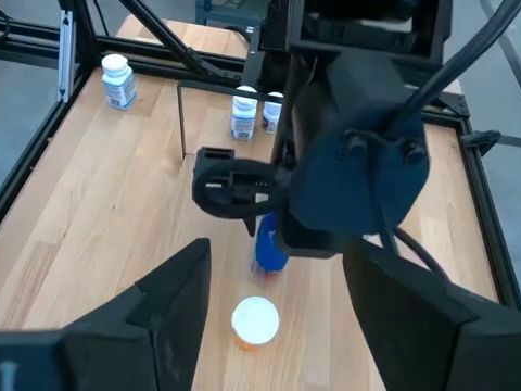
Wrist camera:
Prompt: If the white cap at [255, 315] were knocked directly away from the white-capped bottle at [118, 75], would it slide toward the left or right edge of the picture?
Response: right

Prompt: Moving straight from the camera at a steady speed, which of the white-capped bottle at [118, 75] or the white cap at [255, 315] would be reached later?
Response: the white-capped bottle

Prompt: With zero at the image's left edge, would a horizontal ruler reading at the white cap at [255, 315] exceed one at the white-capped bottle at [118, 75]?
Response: yes

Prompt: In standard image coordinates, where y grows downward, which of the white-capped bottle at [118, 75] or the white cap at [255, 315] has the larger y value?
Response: the white cap

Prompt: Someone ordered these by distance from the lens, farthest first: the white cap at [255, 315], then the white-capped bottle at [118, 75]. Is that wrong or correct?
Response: wrong

